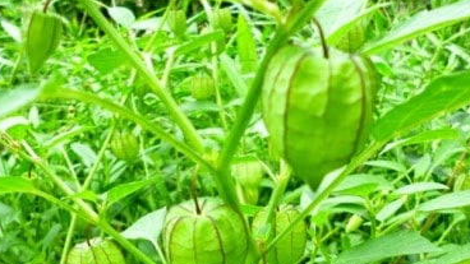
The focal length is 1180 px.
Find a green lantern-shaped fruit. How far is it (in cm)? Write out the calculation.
Position in the image: (318, 109)
Opposite edges: (313, 186), (321, 54)
Size in pixels = √((321 − 313)² + (186 − 54)²) = 132 px
True size ≈ 3.0 cm
Distance = focal length × true size ÷ size in pixels = 1180 × 3.0 ÷ 132 = 26.8 cm
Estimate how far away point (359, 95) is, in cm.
26.6
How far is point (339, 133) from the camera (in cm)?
26.8
